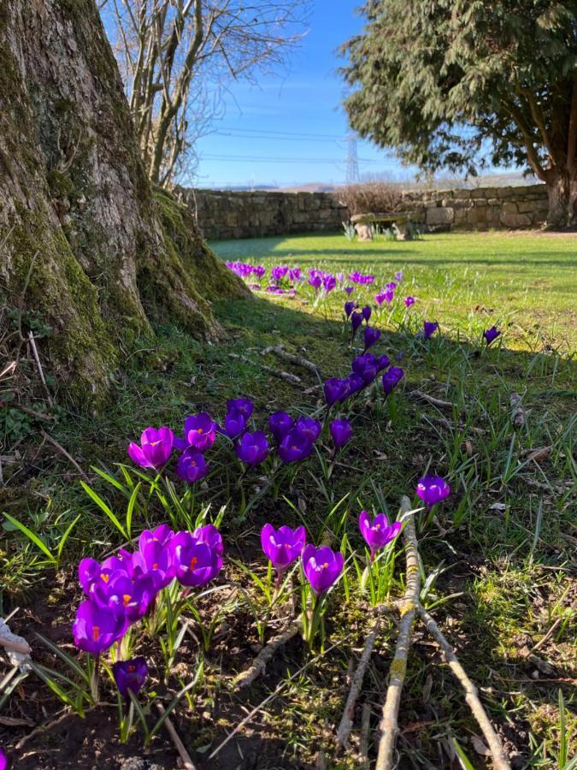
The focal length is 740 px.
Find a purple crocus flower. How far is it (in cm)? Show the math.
Position in the image: (126, 594)
Opposite edges: (93, 597), (156, 591)
Size in the image = √((156 - 93)² + (597 - 591)²) = 63 px
Physical size ≈ 4.9 cm
Distance = focal length · physical size / size in the image = 740 · 4.9 / 63 = 57.6 cm
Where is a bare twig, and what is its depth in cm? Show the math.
Position in the image: (275, 694)
Opposite edges: (209, 757), (350, 634)
Size in the image = √((350 - 209)² + (757 - 634)²) = 187 px
Physical size ≈ 15.3 cm
Distance = focal length · physical size / size in the image = 740 · 15.3 / 187 = 60.5 cm
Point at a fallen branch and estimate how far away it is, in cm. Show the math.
Position in the image: (356, 686)
Opposite edges: (338, 744), (378, 618)
Size in the image = √((378 - 338)² + (744 - 618)²) = 132 px
Physical size ≈ 10.9 cm
Distance = focal length · physical size / size in the image = 740 · 10.9 / 132 = 61.1 cm
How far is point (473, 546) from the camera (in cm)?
79.8
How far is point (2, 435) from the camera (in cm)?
80.7
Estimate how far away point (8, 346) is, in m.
0.851
